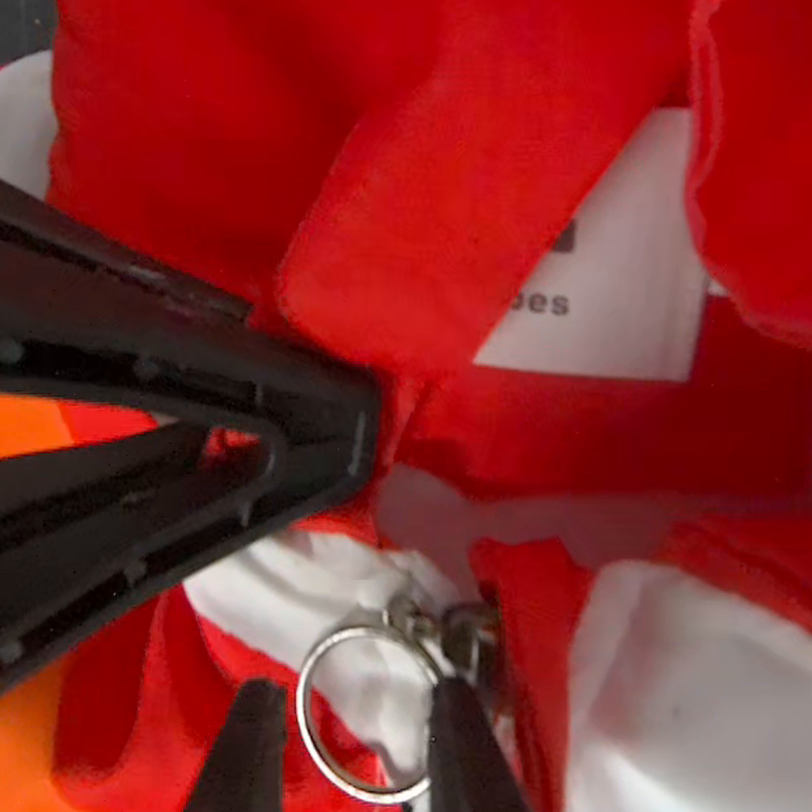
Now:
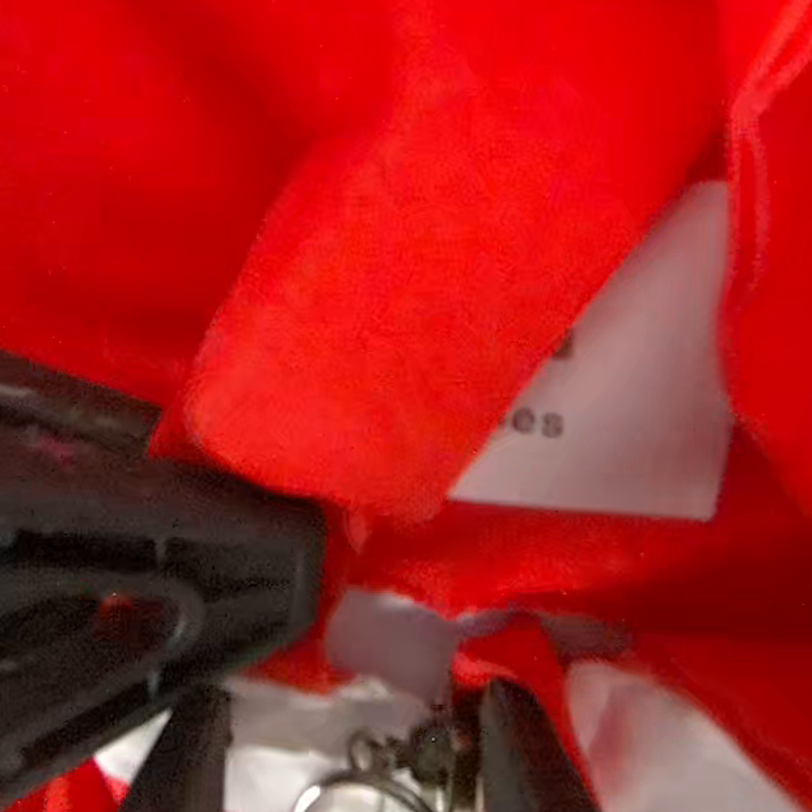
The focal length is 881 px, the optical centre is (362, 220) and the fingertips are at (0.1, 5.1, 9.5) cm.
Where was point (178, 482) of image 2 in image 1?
[272, 346]
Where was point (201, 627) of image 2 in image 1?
[284, 470]
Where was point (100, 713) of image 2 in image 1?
[203, 535]
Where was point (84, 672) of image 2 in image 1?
[193, 500]
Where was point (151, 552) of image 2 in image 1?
[252, 397]
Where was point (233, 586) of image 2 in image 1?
[309, 438]
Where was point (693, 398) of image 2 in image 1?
[668, 280]
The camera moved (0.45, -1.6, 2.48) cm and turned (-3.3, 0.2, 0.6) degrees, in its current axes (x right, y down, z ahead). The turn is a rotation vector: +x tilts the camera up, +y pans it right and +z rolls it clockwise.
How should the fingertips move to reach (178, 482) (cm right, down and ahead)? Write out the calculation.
Match in image 1: (272, 346)
Lens distortion: small
With the camera's turn undone = (272, 346) rotated by (3.3, -0.2, -0.6) degrees = (271, 296)
Disparity in y = 296 - 482 = -186 px
Pixels from centre = 296 - 220 = 76 px
Depth = (focal length × move down - pixels from centre × move ahead) / disparity = (881 × (-1.6) - 76 × 2.48) / (-186) = (-1409.6 - 188.48) / (-186) = -1598.08 / (-186) = 8.6 cm
Right of the camera ≈ -1.8 cm
Down from the camera ≈ 2.4 cm
Offset = (right, down, depth) - fingertips = (-1.8, 2.4, 8.6) - (0.1, 5.1, 9.5) = (-1.9, -2.7, -0.9) cm
Would the fingertips close on that exact spot? no
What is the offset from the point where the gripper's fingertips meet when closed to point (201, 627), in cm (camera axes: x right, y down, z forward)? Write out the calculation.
Match in image 1: (284, 470)
Lens distortion: small
With the camera's turn undone = (284, 470) rotated by (3.3, -0.2, -0.6) degrees = (284, 417)
Disparity in y = 417 - 627 = -210 px
Pixels from centre = 417 - 220 = 197 px
Depth = (focal length × move down - pixels from centre × move ahead) / disparity = (881 × (-1.6) - 197 × 2.48) / (-210) = (-1409.6 - 488.56) / (-210) = -1898.16 / (-210) = 9.0 cm
Right of the camera ≈ -1.7 cm
Down from the camera ≈ 3.9 cm
Offset = (right, down, depth) - fingertips = (-1.7, 3.9, 9.0) - (0.1, 5.1, 9.5) = (-1.8, -1.2, -0.5) cm
Would the fingertips close on that exact spot? maybe
